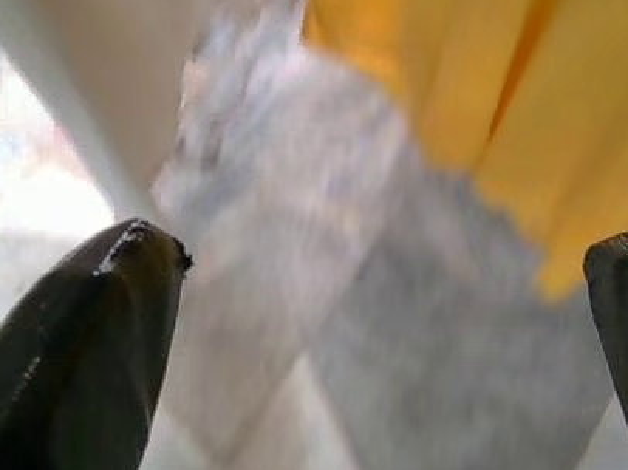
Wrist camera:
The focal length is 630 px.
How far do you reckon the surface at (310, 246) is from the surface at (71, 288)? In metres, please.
approximately 0.68 m
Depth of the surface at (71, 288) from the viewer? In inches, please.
approximately 3 in
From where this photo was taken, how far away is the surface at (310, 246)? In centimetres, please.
approximately 75 cm
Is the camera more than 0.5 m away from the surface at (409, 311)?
yes
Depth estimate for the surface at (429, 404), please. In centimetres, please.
approximately 67 cm
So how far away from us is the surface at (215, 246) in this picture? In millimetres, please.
approximately 760 mm
